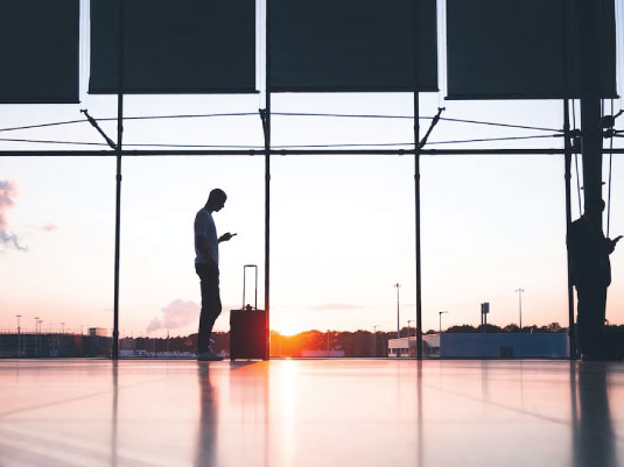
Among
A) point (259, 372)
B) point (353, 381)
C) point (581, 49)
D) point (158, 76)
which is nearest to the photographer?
point (353, 381)

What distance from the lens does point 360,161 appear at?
8309mm

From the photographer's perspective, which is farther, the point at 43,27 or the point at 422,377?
the point at 43,27

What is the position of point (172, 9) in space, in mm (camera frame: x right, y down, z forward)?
(-1482, -2371, 8550)

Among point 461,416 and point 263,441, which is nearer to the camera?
point 263,441

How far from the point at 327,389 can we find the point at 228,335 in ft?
14.7

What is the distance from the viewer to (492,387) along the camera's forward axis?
9.39 ft

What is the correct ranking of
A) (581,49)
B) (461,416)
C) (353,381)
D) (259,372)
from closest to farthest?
(461,416) < (353,381) < (259,372) < (581,49)

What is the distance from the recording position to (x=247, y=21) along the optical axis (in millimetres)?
8440

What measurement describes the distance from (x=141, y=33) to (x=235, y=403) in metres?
7.17

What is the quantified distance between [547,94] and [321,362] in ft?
12.3

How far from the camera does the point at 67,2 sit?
8595 millimetres

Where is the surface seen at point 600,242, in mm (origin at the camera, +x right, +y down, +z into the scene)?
(2269, 74, 6391)

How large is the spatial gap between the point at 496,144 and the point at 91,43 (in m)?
4.37

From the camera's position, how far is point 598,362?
6.54 meters

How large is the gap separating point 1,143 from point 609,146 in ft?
20.2

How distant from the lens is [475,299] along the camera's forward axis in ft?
36.2

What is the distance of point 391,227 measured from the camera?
27.9 feet

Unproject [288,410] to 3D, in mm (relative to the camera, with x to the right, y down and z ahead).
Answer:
(-55, 418, 1905)

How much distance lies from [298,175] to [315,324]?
367cm

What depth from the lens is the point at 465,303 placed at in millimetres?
10580

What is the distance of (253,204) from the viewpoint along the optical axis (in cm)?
800

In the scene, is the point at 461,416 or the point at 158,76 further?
the point at 158,76
